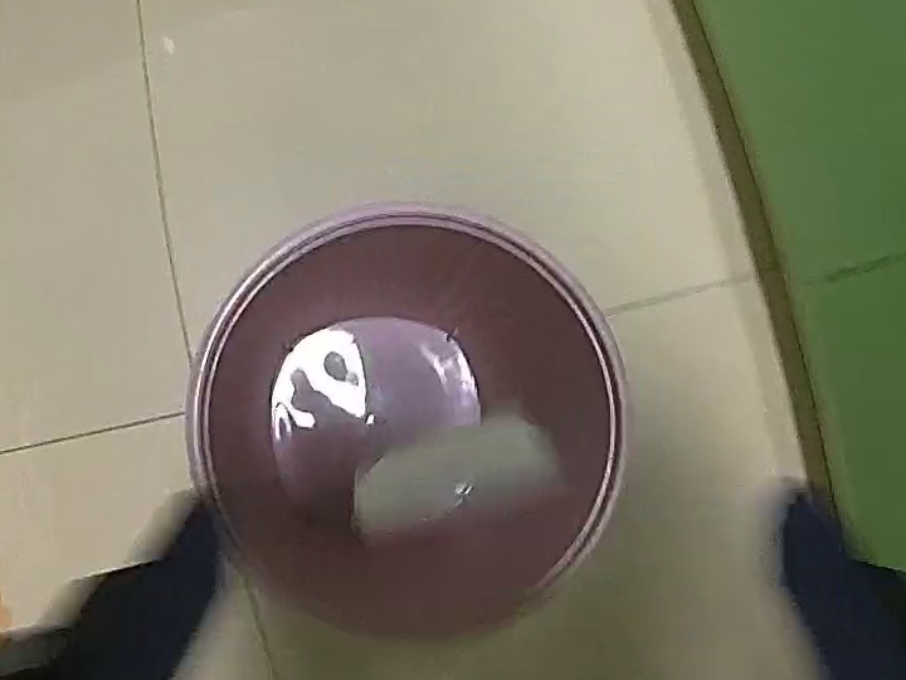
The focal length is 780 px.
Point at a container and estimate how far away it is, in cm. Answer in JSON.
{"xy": [407, 425], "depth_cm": 45.8}
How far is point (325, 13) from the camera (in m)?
0.594
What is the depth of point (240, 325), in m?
0.358
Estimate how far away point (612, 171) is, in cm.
63.0
